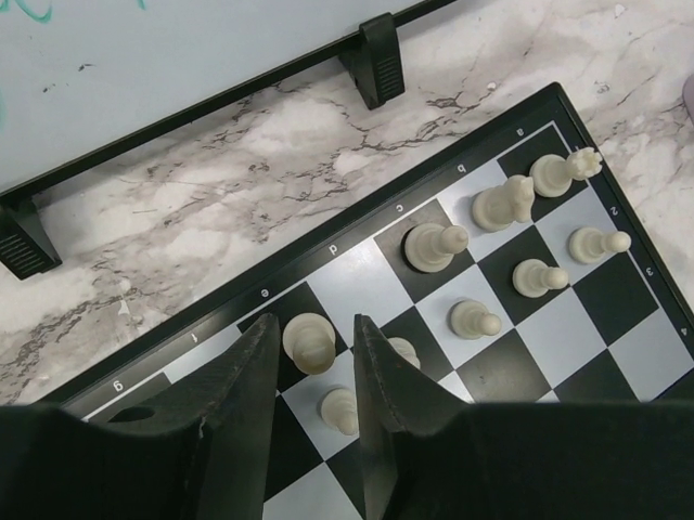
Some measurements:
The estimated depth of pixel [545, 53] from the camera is 22.5 centimeters.
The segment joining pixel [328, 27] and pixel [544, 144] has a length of 10.3 centimeters.
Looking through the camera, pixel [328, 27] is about 17.4 centimeters away.
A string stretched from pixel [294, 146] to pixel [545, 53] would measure 12.9 centimeters.
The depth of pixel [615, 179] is 21.0 centimeters.
